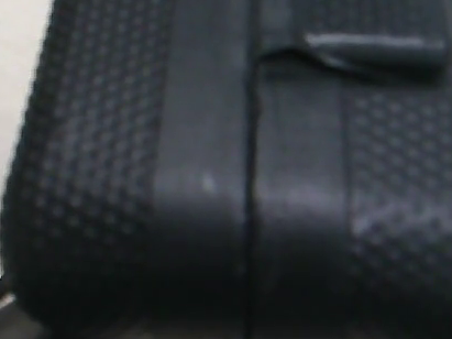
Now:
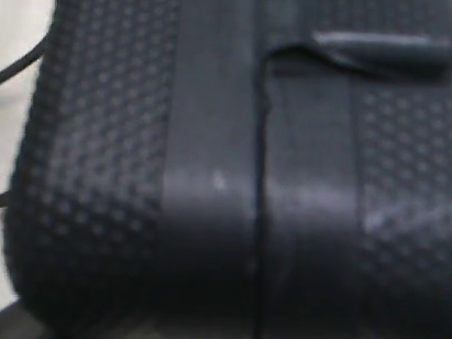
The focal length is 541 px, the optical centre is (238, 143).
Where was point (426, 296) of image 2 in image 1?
on the gripper
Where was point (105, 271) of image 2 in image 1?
on the gripper
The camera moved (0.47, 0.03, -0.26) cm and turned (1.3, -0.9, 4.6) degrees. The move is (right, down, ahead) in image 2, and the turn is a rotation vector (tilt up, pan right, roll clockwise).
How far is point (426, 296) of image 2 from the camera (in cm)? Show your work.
Same point in image 1: it moves with the camera, so can't triangulate
Depth by eye ≈ 5.5 cm
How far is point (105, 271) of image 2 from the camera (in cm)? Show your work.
Same point in image 1: it moves with the camera, so can't triangulate
Depth by eye ≈ 5.5 cm
